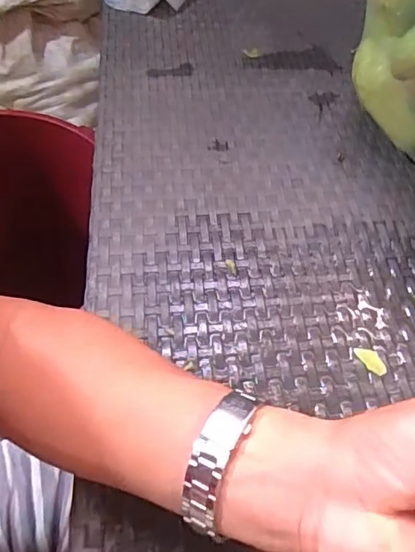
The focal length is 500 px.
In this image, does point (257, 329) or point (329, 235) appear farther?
point (329, 235)

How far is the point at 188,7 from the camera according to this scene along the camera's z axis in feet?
2.045

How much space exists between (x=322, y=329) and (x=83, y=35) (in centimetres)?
115.3

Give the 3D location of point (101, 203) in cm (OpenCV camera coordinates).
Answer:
(-9.9, -7.0, 46.2)

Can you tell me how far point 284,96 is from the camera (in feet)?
1.811

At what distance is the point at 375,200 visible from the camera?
47.5cm

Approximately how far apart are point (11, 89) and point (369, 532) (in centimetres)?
136.1

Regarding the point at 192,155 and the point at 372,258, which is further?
the point at 192,155

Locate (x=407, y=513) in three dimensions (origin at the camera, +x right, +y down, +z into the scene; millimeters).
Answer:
(86, 100, 227)

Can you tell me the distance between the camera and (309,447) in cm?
24.0

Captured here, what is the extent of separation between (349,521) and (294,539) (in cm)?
2.7

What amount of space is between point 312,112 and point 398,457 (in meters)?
0.419

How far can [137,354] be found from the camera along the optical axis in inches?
12.46

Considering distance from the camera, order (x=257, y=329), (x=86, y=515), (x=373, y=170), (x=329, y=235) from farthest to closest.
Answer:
(x=373, y=170)
(x=329, y=235)
(x=257, y=329)
(x=86, y=515)

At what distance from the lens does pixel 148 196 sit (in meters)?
0.473

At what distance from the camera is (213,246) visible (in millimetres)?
445

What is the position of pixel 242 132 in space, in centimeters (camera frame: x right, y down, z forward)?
(3.8, -15.6, 51.9)

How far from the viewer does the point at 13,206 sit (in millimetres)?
779

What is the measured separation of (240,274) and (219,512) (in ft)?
0.710

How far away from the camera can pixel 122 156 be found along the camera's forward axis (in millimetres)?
497

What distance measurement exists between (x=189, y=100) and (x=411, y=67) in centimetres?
24.7

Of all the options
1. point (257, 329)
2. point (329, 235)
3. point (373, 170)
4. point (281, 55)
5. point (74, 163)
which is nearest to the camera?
point (257, 329)
